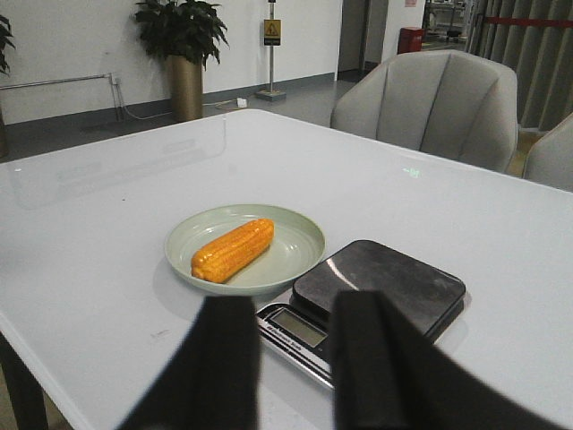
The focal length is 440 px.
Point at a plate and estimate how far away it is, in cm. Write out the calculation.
Position in the image: (295, 251)
Edges: (165, 249), (324, 249)
Apparent size = 324 − 165 = 159 px
True size ≈ 19.1 cm
Distance = focal length × true size ÷ apparent size = 440 × 19.1 ÷ 159 = 52.9 cm
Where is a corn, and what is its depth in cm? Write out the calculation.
Position in the image: (231, 251)
Edges: (223, 235), (244, 266)
Apparent size = √((244 − 223)² + (266 − 235)²) = 37 px
True size ≈ 4.4 cm
Distance = focal length × true size ÷ apparent size = 440 × 4.4 ÷ 37 = 52.3 cm
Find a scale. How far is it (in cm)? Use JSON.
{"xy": [424, 293], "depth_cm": 44.2}
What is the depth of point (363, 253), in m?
0.504
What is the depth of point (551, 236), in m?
0.630
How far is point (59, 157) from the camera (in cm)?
85.3
